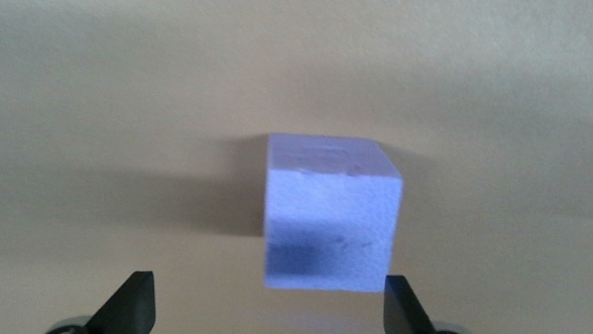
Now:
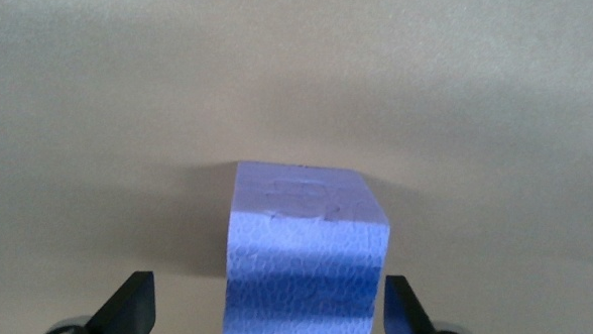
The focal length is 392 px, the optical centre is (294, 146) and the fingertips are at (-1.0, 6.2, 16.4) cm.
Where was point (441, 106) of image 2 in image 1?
[446, 80]
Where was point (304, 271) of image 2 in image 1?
[332, 218]
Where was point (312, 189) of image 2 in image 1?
[335, 153]
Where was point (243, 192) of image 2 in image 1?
[277, 156]
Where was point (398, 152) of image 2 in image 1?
[409, 122]
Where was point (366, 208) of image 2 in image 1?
[382, 166]
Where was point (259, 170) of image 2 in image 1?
[288, 139]
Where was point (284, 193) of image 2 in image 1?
[312, 156]
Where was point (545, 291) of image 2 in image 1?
[545, 244]
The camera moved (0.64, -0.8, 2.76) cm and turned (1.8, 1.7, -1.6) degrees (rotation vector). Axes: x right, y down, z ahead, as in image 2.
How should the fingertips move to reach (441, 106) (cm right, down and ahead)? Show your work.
In image 1: (446, 80)
Lens distortion: small
With the camera's turn undone = (446, 80) rotated by (-1.8, -1.7, 1.6) degrees = (434, 97)
Parallax in y = 97 - 106 = -9 px, too small to triangulate
Estimated depth ≈ 18.9 cm
Right of the camera = (x - centre x) × depth / focal length = (441 - 294) × 18.9 / 392 = 7.1 cm
Down from the camera = (y - centre y) × depth / focal length = (106 - 146) × 18.9 / 392 = -1.9 cm
Offset = (right, down, depth) - fingertips = (7.1, -1.9, 18.9) - (-1.0, 6.2, 16.4) = (8.1, -8.1, 2.5) cm
Between the fingers? no
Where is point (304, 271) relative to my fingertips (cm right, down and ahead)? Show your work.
In image 1: (332, 218)
Lens distortion: small
With the camera's turn undone = (332, 218) rotated by (-1.8, -1.7, 1.6) degrees = (318, 231)
Parallax in y = 231 - 271 = -40 px
Pixels from centre = 231 - 146 = 85 px
Depth = (focal length × move down - pixels from centre × move ahead) / parallax = (392 × (-0.8) - 85 × 2.76) / (-40) = (-313.6 - 234.6) / (-40) = -548.2 / (-40) = 13.7 cm
Right of the camera = (x - centre x) × depth / focal length = (304 - 294) × 13.7 / 392 = 0.3 cm
Down from the camera = (y - centre y) × depth / focal length = (271 - 146) × 13.7 / 392 = 4.4 cm
Offset = (right, down, depth) - fingertips = (0.3, 4.4, 13.7) - (-1.0, 6.2, 16.4) = (1.3, -1.8, -2.7) cm
Between the fingers? no
